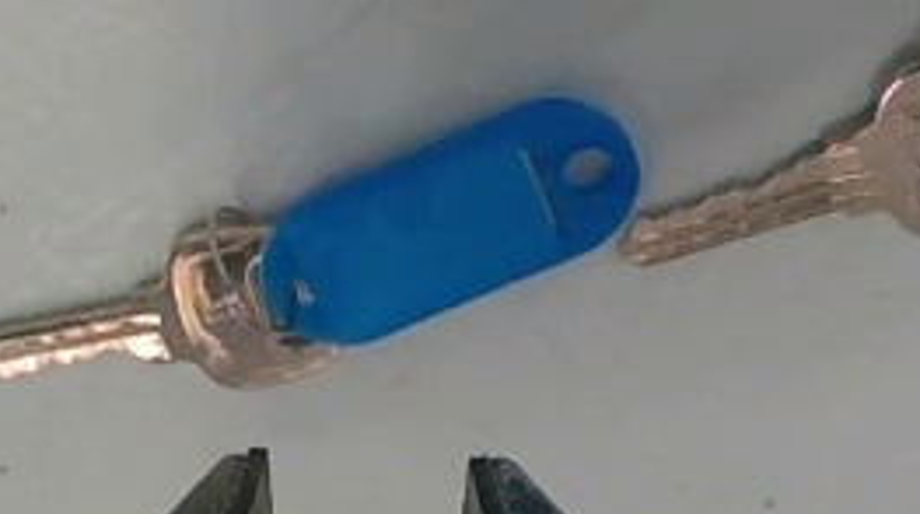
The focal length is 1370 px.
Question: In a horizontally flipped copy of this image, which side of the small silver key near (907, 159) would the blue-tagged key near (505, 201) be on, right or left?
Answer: right

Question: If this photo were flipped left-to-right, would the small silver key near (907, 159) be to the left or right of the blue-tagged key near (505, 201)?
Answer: left

